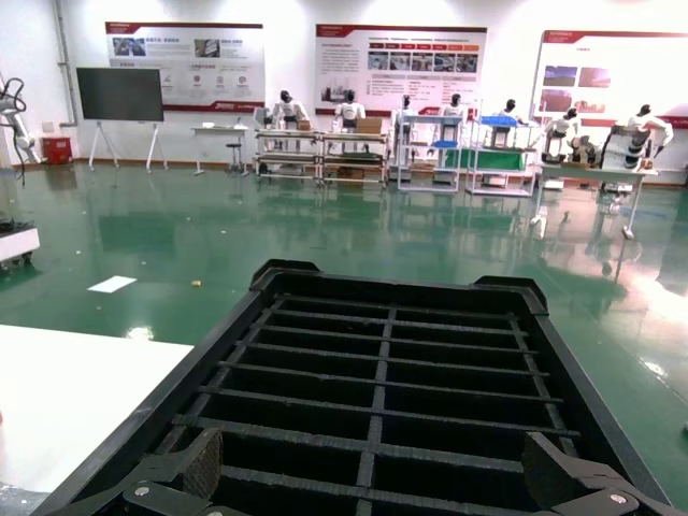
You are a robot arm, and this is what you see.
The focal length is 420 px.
Question: Give me the direct distance from the ribbed black container @ (388, 377) to the spot at pixel (290, 247).
Answer: approx. 10.1 feet

Question: How far away does the ribbed black container @ (388, 377) sit from the point where this was shot?
Answer: approx. 1.3 feet

Question: So how far away from us is the spot at pixel (230, 419) in this picture?
Answer: approx. 1.1 feet

Question: Looking at this photo, what's the depth of the spot at pixel (212, 314)?
Answer: approx. 7.8 feet

Question: So which is further, the spot at pixel (376, 26) or the spot at pixel (669, 348)?
Answer: the spot at pixel (376, 26)

Question: depth of the spot at pixel (4, 284)
Answer: approx. 8.6 feet

